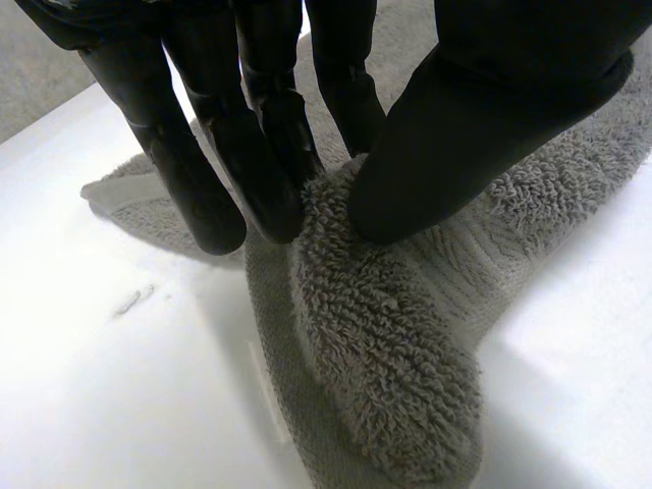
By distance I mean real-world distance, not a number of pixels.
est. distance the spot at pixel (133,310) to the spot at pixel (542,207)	204 mm
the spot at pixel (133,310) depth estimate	216 mm
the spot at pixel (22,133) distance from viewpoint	596 mm
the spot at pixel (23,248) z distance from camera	319 mm
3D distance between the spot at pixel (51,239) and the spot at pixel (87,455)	206 mm
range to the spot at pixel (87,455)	167 mm
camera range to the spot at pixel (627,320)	136 mm
